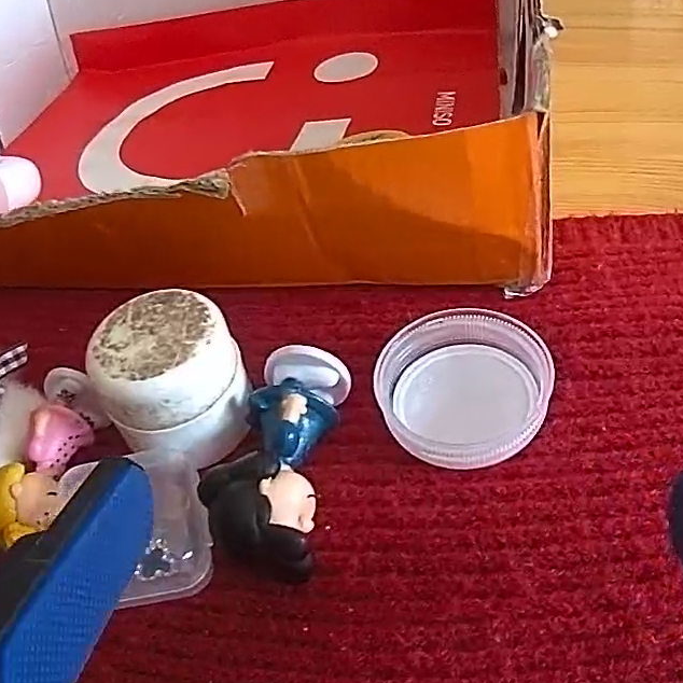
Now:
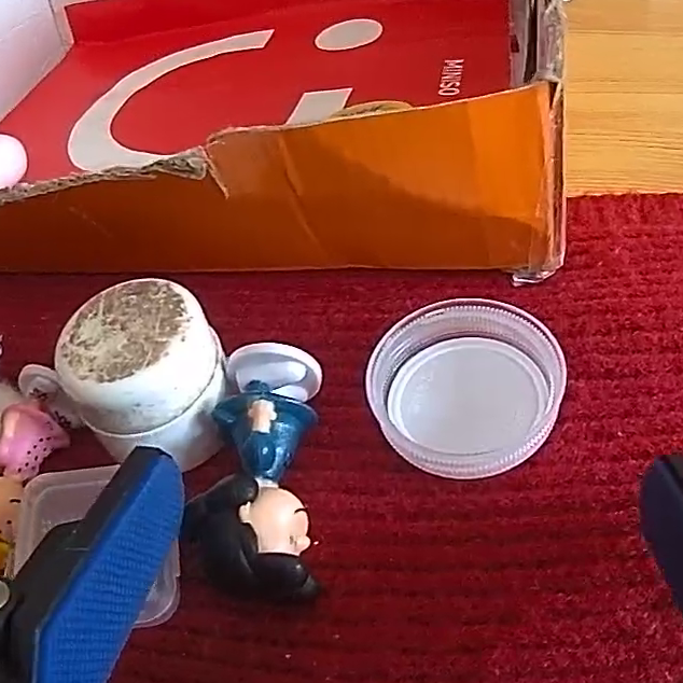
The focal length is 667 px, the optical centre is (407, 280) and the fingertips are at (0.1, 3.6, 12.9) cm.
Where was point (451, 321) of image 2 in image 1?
[449, 329]
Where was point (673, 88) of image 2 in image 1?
[653, 117]
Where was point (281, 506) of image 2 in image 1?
[294, 488]
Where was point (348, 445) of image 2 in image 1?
[356, 440]
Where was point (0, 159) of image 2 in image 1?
[17, 180]
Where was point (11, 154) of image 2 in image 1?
[26, 175]
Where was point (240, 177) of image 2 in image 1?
[257, 197]
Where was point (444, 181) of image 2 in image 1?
[443, 203]
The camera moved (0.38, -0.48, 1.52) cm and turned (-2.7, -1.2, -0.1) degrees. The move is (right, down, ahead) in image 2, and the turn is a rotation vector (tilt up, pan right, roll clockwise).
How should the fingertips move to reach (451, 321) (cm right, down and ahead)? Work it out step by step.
Same point in image 1: (449, 329)
Lens distortion: small
Without the rotation = (449, 329) rotated by (2.7, 1.2, 0.1) degrees = (463, 298)
Parallax in y = 298 − 321 = -23 px
Pixels from centre = 298 − 280 = 18 px
Depth = (focal length × move down − pixels from centre × move ahead) / parallax = (667 × (-0.48) − 18 × 1.52) / (-23) = (-320.16 − 27.36) / (-23) = -347.52 / (-23) = 15.1 cm
Right of the camera = (x − centre x) × depth / focal length = (451 − 407) × 15.1 / 667 = 1.0 cm
Down from the camera = (y − centre y) × depth / focal length = (321 − 280) × 15.1 / 667 = 0.9 cm
Offset = (right, down, depth) − fingertips = (1.0, 0.9, 15.1) − (0.1, 3.6, 12.9) = (0.9, -2.7, 2.2) cm
Between the fingers? no
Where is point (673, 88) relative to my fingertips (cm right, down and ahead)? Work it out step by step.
Same point in image 1: (653, 117)
Lens distortion: too large to triangulate
Depth ≈ 25.2 cm
Right of the camera ≈ 11.0 cm
Down from the camera ≈ -7.9 cm
Offset = (right, down, depth) − fingertips = (11.0, -7.9, 25.2) − (0.1, 3.6, 12.9) = (10.9, -11.5, 12.3) cm
Between the fingers? no
